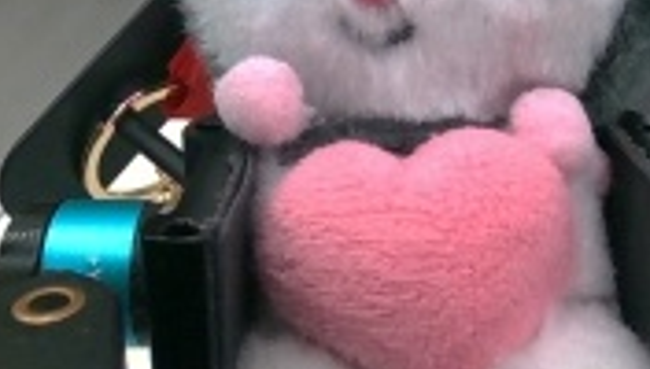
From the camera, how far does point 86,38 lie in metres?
1.174

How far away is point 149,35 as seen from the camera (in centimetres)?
14.4

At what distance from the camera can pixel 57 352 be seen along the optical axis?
0.214 feet

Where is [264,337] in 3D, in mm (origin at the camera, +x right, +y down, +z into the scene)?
(-6, 15, 80)

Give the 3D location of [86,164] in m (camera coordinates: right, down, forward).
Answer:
(-0.044, -0.004, 0.149)

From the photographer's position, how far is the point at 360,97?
0.074 m

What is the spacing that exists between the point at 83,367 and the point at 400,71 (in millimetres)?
36

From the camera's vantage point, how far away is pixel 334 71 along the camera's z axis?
73mm

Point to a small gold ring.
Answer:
(127,160)

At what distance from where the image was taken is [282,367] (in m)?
0.078

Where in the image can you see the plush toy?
(415,108)

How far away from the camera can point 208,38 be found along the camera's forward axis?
0.256 feet

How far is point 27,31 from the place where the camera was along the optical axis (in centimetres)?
120.9
